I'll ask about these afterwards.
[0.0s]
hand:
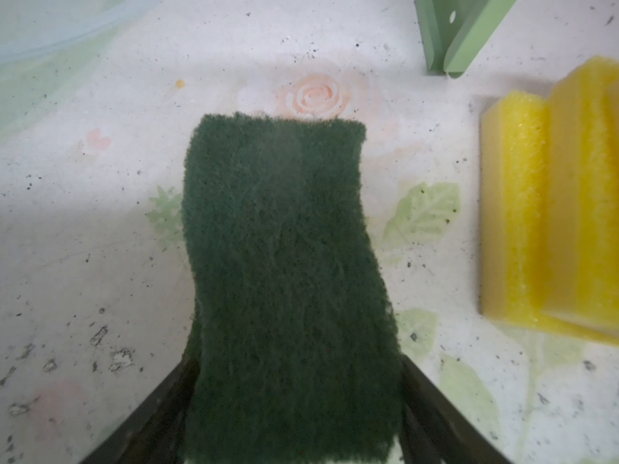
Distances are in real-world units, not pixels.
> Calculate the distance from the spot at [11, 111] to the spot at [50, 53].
0.045 metres
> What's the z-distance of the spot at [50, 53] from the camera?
0.161 metres
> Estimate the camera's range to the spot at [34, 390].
0.118 metres
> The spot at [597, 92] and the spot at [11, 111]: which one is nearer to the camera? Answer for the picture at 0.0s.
The spot at [597, 92]
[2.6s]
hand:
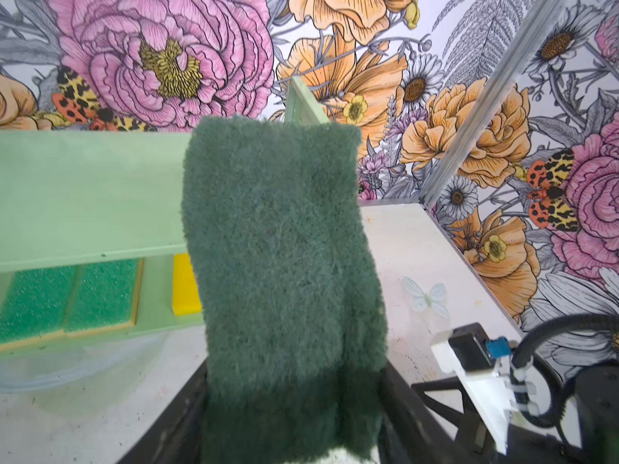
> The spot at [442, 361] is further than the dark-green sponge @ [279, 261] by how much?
0.172 metres
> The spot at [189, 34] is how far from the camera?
0.411 metres
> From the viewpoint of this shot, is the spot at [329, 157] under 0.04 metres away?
Nope
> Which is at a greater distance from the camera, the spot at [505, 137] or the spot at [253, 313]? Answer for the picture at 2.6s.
The spot at [505, 137]
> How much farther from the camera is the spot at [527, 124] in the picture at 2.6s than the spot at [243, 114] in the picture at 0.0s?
0.444 metres
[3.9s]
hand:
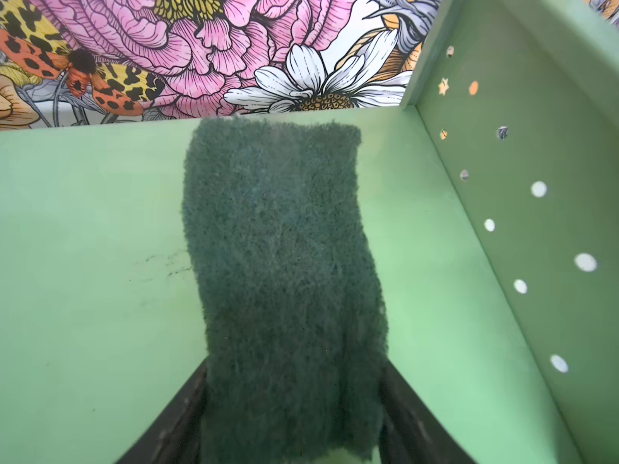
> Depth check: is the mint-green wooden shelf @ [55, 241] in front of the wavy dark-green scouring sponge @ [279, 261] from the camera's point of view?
Nope
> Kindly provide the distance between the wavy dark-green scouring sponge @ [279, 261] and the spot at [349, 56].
0.316 metres
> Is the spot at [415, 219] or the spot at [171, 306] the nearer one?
The spot at [171, 306]
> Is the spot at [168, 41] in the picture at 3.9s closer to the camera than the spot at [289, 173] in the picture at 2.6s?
Nope
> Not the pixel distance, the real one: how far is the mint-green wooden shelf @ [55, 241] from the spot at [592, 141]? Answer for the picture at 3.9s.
0.228 metres
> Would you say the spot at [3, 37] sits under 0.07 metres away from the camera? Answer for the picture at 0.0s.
Nope
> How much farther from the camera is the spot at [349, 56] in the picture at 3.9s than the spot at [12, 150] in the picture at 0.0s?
0.172 metres
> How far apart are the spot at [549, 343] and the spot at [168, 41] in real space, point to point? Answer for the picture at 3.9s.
0.379 metres
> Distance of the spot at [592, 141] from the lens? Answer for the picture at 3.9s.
0.092 metres
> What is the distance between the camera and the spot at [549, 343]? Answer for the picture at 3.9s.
0.115 metres
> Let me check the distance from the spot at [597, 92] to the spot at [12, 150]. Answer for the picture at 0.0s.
0.305 metres
